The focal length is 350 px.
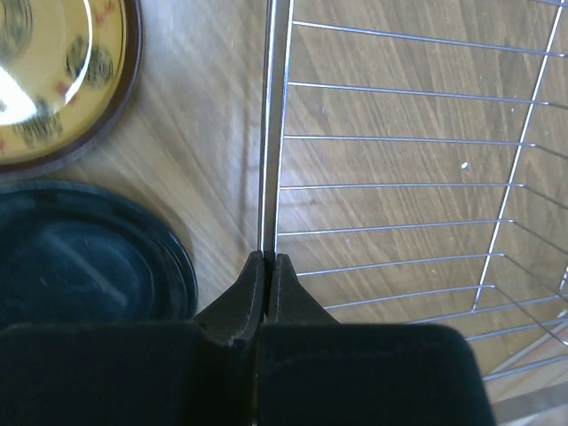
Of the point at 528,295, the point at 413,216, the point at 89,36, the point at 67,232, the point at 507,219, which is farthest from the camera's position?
the point at 528,295

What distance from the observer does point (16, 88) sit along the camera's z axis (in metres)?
0.170

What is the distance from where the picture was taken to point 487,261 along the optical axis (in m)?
0.331

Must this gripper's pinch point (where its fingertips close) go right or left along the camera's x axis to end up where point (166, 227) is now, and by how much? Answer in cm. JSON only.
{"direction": "left", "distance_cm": 6.5}

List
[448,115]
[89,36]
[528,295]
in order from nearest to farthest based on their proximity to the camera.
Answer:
[89,36] < [448,115] < [528,295]

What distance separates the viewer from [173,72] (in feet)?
0.630

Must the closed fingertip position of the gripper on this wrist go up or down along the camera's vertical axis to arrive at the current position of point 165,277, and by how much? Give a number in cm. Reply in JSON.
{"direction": "down", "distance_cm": 2.0}

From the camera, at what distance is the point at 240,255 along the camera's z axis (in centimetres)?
24.5

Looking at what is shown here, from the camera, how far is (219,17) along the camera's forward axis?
0.190 meters

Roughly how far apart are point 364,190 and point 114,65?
0.178 meters

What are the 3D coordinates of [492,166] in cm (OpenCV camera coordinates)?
(17.3, -4.1, 29.1)

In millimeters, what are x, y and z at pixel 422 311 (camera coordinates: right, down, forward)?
(128, 90, 326)

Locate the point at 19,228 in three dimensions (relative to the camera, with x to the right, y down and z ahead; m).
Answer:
(-0.146, 0.007, 0.188)

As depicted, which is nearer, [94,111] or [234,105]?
[94,111]

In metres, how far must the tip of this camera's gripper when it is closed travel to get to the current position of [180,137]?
0.103

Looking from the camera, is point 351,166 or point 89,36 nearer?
point 89,36

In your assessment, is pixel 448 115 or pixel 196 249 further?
pixel 448 115

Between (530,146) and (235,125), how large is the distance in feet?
0.840

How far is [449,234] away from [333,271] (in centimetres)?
11.2

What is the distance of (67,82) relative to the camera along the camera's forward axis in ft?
0.572

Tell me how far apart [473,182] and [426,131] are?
0.233ft

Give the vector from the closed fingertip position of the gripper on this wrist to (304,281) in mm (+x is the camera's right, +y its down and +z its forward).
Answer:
(20, 32, 122)

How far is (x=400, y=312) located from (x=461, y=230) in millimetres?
92

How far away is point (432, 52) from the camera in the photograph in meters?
0.237

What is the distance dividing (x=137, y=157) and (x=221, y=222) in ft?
0.215

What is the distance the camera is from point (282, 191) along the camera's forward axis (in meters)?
0.239

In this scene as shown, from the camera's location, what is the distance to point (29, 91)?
17.2 cm
